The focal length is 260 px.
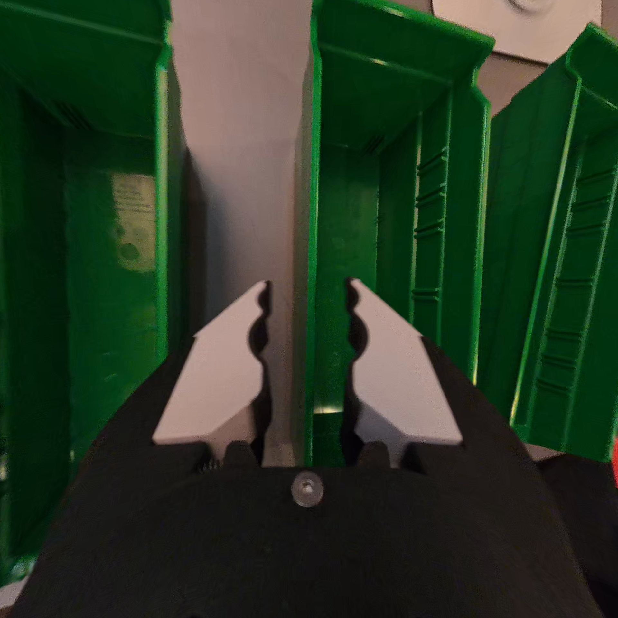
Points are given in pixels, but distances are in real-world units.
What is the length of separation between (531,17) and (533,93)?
178mm

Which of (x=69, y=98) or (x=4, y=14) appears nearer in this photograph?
(x=4, y=14)

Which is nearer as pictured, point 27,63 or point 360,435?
point 360,435

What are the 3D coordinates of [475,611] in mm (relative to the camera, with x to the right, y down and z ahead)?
(23, 43, 36)

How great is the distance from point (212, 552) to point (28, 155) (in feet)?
0.755

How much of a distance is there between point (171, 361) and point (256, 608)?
2.51 inches

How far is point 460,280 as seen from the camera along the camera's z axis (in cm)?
16.0

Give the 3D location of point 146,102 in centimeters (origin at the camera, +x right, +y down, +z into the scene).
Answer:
(-10.0, -12.8, 16.0)

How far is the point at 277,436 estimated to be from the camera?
0.762ft

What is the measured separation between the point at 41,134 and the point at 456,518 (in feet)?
0.890

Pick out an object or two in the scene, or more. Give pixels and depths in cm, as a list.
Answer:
- pale table (234, 167): 21.1 cm
- faded label (135, 220): 19.5 cm

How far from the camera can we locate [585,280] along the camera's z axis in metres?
0.219

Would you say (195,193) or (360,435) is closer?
(360,435)

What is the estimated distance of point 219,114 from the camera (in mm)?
206

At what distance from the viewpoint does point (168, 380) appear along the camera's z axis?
76mm

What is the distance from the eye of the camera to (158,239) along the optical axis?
108mm

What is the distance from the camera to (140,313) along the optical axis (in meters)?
0.198

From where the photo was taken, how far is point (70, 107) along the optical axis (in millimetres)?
163
